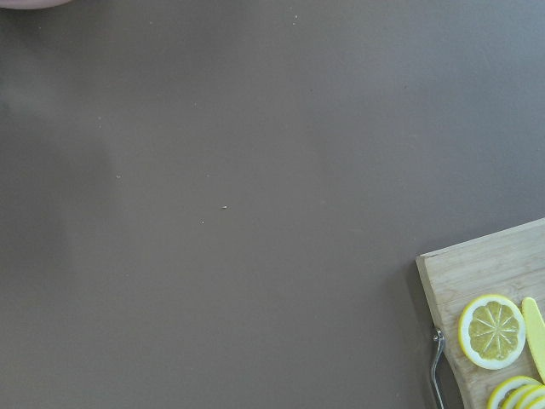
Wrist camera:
**Question:** How far away does the point at <56, 269> sit from the point where this was shot?
Options: 0.153m | 0.307m
**Answer:** 0.307m

**Question:** I want to know how far the point at <56, 269> is from the point at <87, 181>.
Options: 0.248m | 0.134m | 0.073m | 0.458m
**Answer:** 0.073m

**Question:** Find out if the point at <314, 93> is farther than 0.5m from the camera
Options: Yes | No
**Answer:** No

**Question:** what depth is the point at <149, 272> at
Options: 0.909m | 0.185m | 0.315m | 0.535m
**Answer:** 0.315m

**Question:** Can you tell how far the point at <283, 374> is from the camera?
Options: 0.315m | 0.633m
**Answer:** 0.315m

**Question:** Is the point at <87, 181> more than 0.16m from where the picture was taken?
Options: Yes | No
**Answer:** Yes

**Question:** What is the depth value of the point at <316, 169>?
Options: 1.613m | 0.740m | 0.156m | 0.340m
**Answer:** 0.340m

**Question:** In this photo, does the point at <204, 87> lie less than 0.2m from the point the shot was taken from?
Options: No | Yes
**Answer:** No

